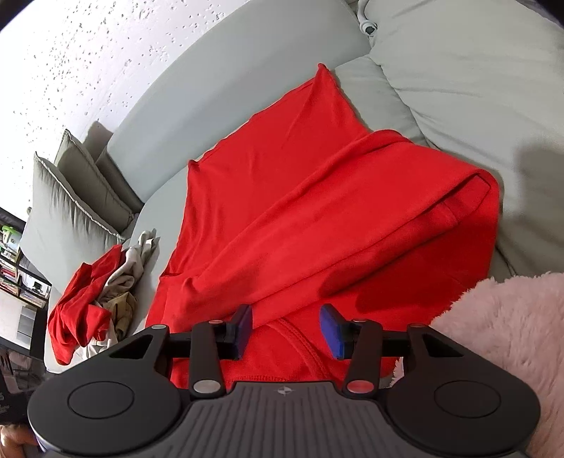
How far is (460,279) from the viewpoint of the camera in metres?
0.142

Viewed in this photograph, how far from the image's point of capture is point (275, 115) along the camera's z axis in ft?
1.537

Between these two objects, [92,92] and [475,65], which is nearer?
[475,65]

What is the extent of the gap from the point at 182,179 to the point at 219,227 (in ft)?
1.163

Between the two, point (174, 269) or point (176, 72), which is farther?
point (176, 72)

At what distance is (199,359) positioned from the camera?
0.068 meters

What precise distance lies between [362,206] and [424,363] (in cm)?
16.0

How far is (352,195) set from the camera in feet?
0.716

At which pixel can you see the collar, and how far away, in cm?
(303,345), 18.4 cm

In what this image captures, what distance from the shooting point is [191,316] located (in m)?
0.274

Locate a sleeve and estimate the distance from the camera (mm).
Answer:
(353, 211), 210 mm

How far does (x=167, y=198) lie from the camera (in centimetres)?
65.0

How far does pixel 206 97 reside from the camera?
57.0 cm

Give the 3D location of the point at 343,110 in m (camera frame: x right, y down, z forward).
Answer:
(0.085, -0.203, 0.345)

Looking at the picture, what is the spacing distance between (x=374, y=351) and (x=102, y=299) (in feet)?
1.648

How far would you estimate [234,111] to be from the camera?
1.917ft

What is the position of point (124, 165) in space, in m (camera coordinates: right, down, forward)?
(-0.564, -0.283, 0.756)

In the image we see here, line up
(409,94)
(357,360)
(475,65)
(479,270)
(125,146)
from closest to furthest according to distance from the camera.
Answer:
(357,360), (479,270), (475,65), (409,94), (125,146)

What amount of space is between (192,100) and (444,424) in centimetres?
74.1
